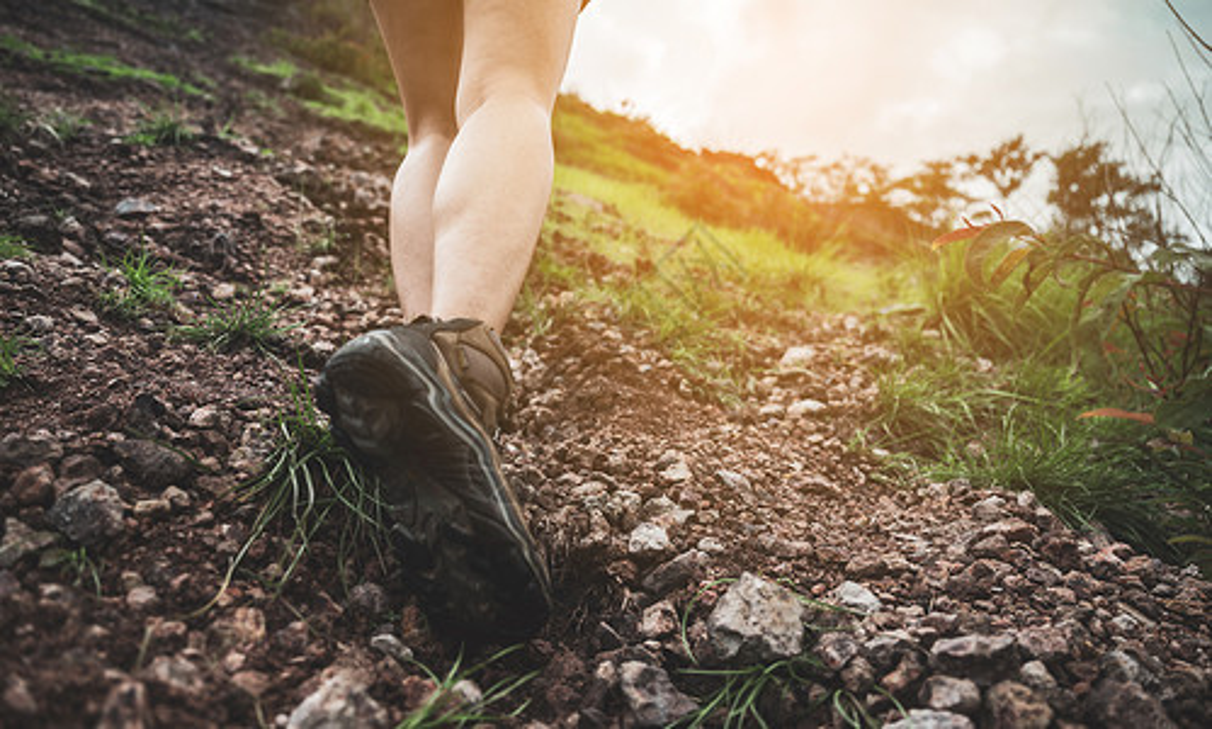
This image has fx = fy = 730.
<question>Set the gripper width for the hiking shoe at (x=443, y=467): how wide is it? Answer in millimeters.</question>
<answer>93 millimeters</answer>
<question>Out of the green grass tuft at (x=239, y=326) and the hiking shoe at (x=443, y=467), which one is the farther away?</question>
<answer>the green grass tuft</answer>
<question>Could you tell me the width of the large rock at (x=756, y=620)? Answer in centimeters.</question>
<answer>8.0 centimeters</answer>
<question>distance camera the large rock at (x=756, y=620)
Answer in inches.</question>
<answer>24.2 inches</answer>
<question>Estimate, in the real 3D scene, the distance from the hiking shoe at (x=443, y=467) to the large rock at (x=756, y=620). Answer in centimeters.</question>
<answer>29.2 centimeters</answer>
